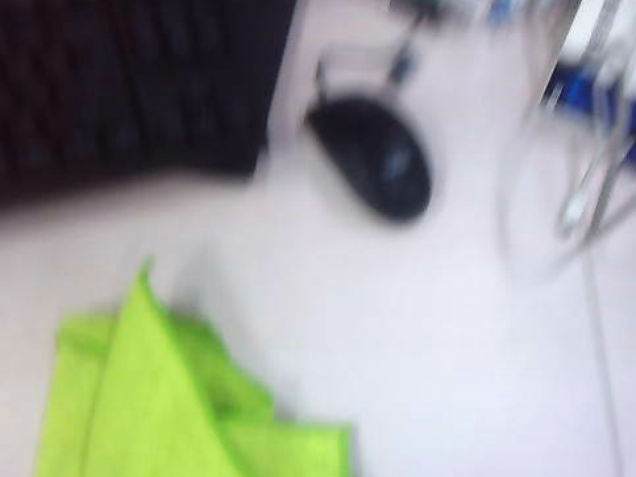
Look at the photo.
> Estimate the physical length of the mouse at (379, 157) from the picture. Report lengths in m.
0.098
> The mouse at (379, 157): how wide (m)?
0.053
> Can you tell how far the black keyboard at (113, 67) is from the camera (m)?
0.361
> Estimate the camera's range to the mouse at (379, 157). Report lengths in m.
0.389
